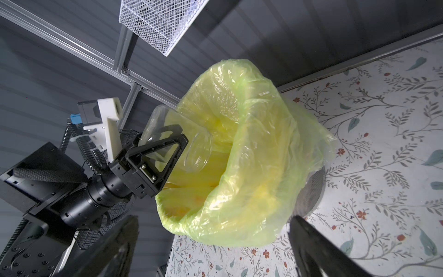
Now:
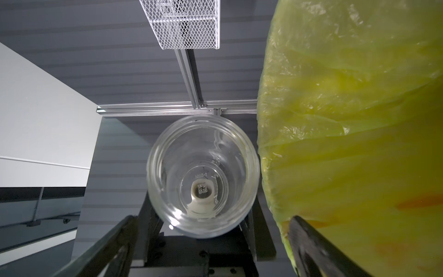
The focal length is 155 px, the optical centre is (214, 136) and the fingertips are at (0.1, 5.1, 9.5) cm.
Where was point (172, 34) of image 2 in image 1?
[135, 23]
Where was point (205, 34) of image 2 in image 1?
[161, 43]
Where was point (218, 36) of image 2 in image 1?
[169, 51]
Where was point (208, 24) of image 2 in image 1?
[166, 41]
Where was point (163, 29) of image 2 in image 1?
[129, 16]
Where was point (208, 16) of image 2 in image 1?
[168, 37]
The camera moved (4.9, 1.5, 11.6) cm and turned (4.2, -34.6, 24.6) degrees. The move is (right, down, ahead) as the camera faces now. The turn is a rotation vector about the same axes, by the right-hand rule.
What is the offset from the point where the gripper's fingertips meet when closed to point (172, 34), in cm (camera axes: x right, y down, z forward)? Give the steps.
Same point in image 1: (135, 23)
Lens distortion: small
With the camera's turn undone = (135, 23) rotated by (-4.2, 34.6, -24.6) degrees = (204, 72)
Disparity in y = 72 - 34 = 38 px
Pixels from centre = 72 - 136 = -64 px
Depth = (focal length × move down - pixels from centre × move ahead) / disparity = (155 × 1.5 - (-64) × 11.6) / 38 = (232.5 - (-742.4)) / 38 = 974.9 / 38 = 25.7 cm
Right of the camera ≈ -6.9 cm
Down from the camera ≈ -15.7 cm
Offset = (right, down, depth) - fingertips = (-6.9, -15.7, 25.7) - (0.1, 5.1, 9.5) = (-7.0, -20.8, 16.2) cm
Is that point where the fingertips would close? no
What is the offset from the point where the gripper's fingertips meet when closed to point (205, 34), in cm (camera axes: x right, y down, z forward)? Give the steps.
Same point in image 1: (161, 43)
Lens distortion: small
With the camera's turn undone = (161, 43) rotated by (-4.2, 34.6, -24.6) degrees = (227, 72)
Disparity in y = 72 - 34 = 38 px
Pixels from centre = 72 - 136 = -64 px
Depth = (focal length × move down - pixels from centre × move ahead) / disparity = (155 × 1.5 - (-64) × 11.6) / 38 = (232.5 - (-742.4)) / 38 = 974.9 / 38 = 25.7 cm
Right of the camera ≈ -1.6 cm
Down from the camera ≈ -15.7 cm
Offset = (right, down, depth) - fingertips = (-1.6, -15.7, 25.7) - (0.1, 5.1, 9.5) = (-1.7, -20.8, 16.2) cm
Is that point where the fingertips would close? no
